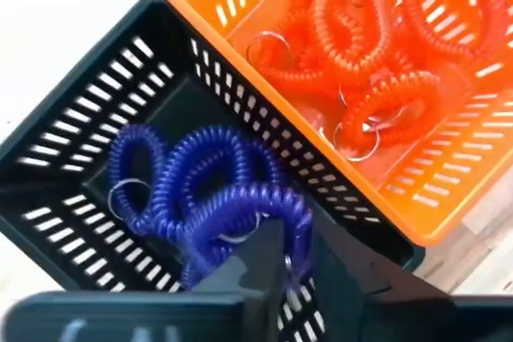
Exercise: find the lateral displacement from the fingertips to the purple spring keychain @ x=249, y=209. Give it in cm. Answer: 1.9 centimetres to the left.
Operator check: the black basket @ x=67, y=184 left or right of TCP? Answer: Left.
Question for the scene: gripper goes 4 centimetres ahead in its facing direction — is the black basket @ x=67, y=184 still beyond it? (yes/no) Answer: Yes.
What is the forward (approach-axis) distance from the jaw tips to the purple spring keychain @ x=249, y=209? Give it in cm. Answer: ~1.7 centimetres.
